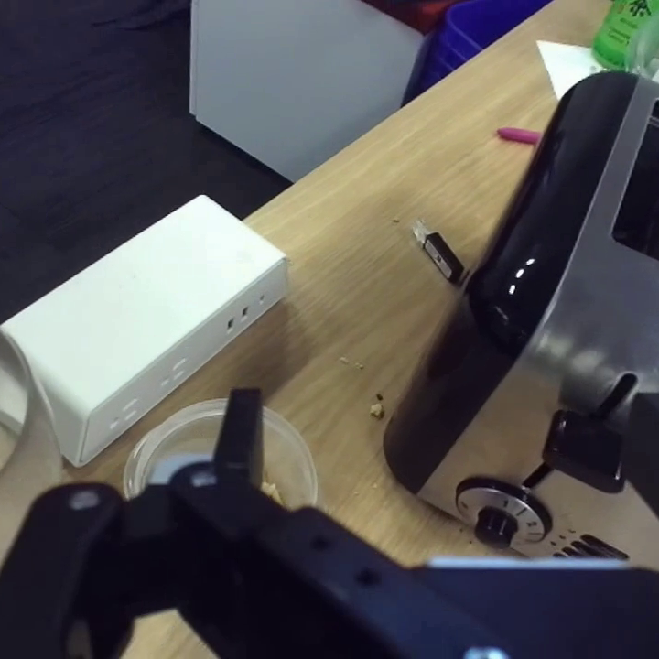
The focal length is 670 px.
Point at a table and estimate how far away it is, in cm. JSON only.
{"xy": [364, 301], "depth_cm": 49.3}
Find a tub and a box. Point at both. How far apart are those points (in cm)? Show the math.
Tub: at (290, 457), depth ~ 35.4 cm
Box: at (151, 312), depth ~ 38.5 cm
Gap in the image plane ~ 11.2 cm
Depth gap = 38.5 - 35.4 = 3.1 cm
Straight-line distance = sqrt(gap in the image plane**2 + depth gap**2) = sqrt(11.2**2 + 3.1**2) = 11.6 cm
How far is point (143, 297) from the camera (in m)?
0.39
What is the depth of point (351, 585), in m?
0.08
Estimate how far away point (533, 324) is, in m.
0.28
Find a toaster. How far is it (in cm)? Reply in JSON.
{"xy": [654, 315], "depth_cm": 28.3}
